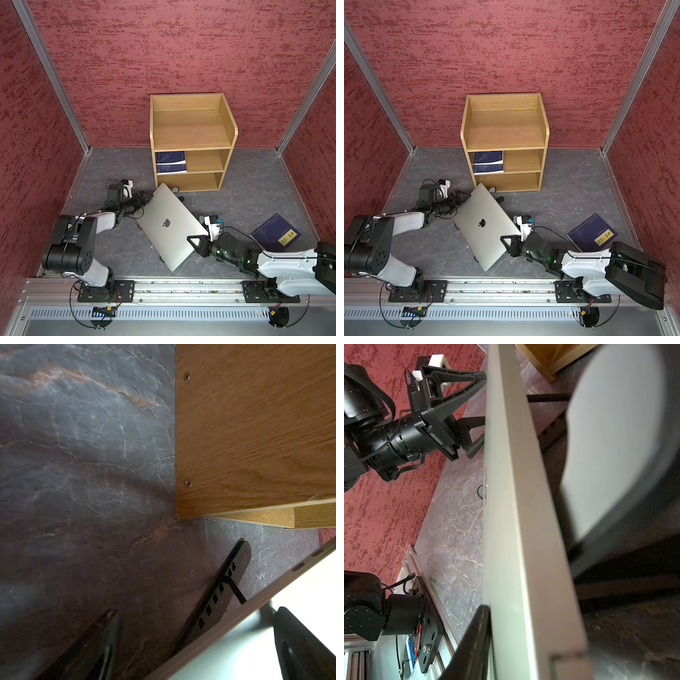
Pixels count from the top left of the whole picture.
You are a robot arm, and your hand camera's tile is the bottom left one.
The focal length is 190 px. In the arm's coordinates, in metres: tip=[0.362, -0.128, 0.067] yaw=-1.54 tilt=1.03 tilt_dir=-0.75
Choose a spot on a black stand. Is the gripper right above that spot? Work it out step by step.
Black stand: pixel (220, 590)
Spot straight below the gripper: (196, 616)
Gap right in the image ≈ 0.103 m
Gap up in the image ≈ -0.011 m, after correcting for the viewing angle (in raw pixels, the point is above the landing spot)
Image right, in the arm's axes = (cos(yaw), sin(yaw)) = (cos(-1.54), sin(-1.54)) = (0.031, -1.000)
Image up, in the arm's axes = (-sin(yaw), cos(yaw)) = (1.000, 0.031)
Move = gap right × image right + gap up × image up = 0.103 × (0.031, -1.000) + (-0.011) × (1.000, 0.031) = (-0.008, -0.103) m
Target = tip + move = (0.362, -0.128) + (-0.008, -0.103) = (0.354, -0.231) m
Length of the move = √((-0.008)² + (-0.103)²) = 0.103 m
Lined up (within 0.02 m)? 0.103 ≥ 0.02, so no
